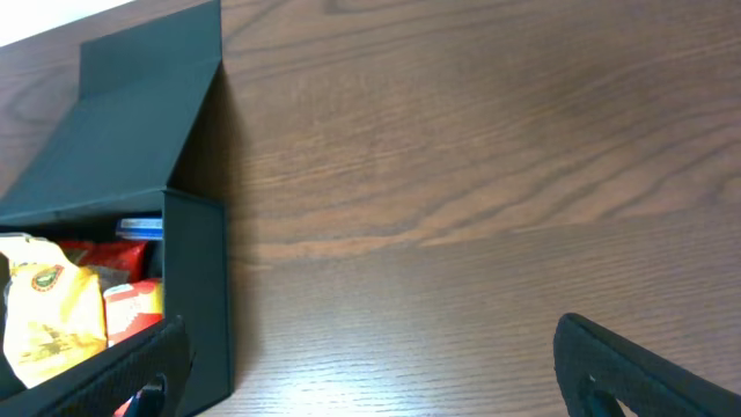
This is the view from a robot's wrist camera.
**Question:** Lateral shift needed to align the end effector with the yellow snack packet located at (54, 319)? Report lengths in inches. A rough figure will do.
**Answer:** left: 11 in

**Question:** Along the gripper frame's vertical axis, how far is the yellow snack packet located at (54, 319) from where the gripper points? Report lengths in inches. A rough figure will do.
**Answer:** down: 6 in

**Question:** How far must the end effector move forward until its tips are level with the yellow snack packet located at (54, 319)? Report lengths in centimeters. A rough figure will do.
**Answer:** 18 cm

